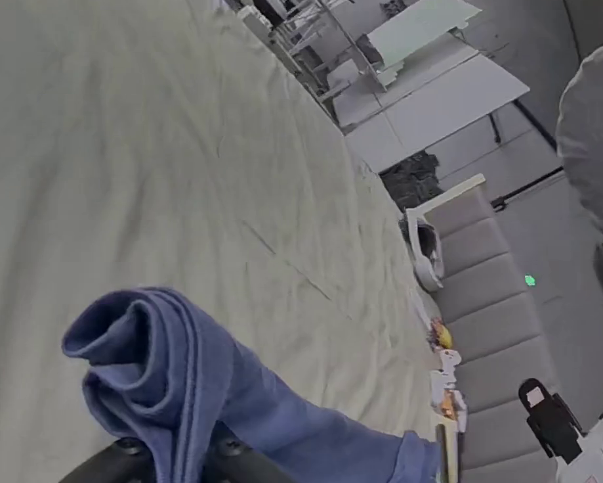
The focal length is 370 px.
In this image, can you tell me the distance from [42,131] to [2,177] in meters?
0.06

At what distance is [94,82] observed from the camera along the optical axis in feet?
0.95

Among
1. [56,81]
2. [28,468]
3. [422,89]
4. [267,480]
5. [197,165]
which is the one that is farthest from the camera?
[422,89]

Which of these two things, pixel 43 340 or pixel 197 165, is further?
pixel 197 165

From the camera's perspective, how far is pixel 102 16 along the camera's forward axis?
0.35 m

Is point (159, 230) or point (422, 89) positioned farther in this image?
point (422, 89)

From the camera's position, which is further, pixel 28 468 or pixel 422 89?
pixel 422 89

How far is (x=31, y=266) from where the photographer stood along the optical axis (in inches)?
6.82

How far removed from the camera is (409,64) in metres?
3.90

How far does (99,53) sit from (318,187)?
474mm

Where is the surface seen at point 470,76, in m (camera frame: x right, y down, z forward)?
(1.651, -1.485, 3.134)

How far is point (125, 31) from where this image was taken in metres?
0.38

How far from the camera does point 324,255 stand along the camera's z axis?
587 millimetres

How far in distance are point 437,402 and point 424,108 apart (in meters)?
3.02

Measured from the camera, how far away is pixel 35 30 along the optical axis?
9.76 inches

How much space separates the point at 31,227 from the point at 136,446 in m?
0.17

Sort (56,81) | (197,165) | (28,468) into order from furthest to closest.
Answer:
(197,165) → (56,81) → (28,468)

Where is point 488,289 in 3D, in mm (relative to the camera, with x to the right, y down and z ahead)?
(652, 148, 1205)

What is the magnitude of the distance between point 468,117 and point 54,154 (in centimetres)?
317.4

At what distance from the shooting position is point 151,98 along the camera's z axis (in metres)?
0.36

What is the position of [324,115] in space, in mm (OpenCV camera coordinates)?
(87, -392, 1156)

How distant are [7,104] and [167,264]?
0.578 ft

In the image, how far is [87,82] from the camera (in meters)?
0.28
